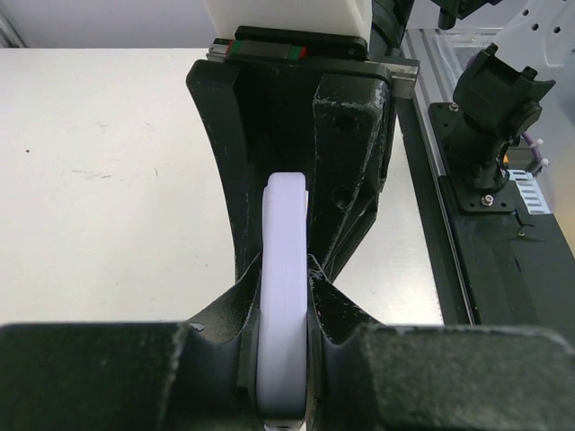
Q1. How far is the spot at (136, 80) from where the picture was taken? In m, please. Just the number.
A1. 0.582

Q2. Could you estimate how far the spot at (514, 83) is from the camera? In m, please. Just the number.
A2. 0.355

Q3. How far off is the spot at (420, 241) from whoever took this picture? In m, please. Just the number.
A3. 0.424

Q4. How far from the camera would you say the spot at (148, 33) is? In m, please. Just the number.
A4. 0.659

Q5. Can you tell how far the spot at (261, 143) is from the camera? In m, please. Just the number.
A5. 0.150

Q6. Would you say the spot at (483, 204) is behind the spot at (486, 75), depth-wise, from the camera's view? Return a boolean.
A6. true

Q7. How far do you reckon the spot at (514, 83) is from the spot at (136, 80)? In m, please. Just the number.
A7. 0.543

